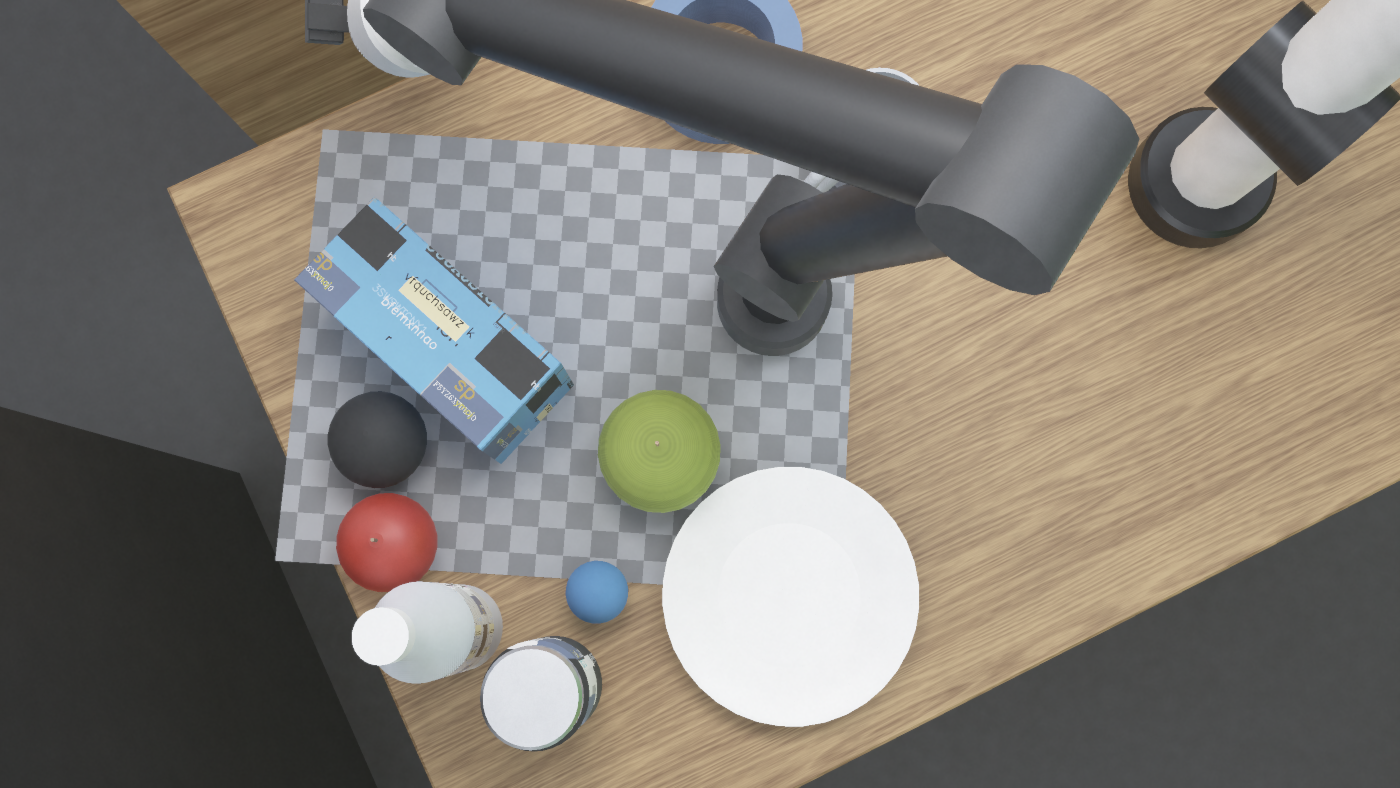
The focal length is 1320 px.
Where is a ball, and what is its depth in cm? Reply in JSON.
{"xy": [377, 439], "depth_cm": 87.3}
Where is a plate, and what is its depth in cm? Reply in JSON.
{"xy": [790, 596], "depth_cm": 91.8}
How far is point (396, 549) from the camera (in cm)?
86.8
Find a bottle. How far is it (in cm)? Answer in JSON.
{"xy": [429, 631], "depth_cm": 74.3}
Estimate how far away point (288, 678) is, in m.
1.67
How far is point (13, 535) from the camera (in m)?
1.15
